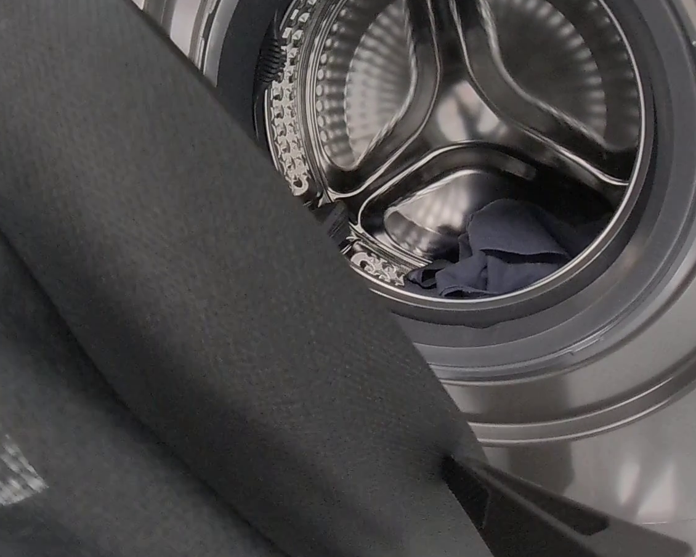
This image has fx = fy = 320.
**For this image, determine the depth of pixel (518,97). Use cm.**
~34.4 centimetres.

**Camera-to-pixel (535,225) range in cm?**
~30.5 centimetres.

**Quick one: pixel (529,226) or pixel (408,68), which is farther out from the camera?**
Pixel (408,68).

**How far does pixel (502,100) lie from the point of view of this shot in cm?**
~35.1 centimetres.

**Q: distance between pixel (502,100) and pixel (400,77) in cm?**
~13.5 centimetres.

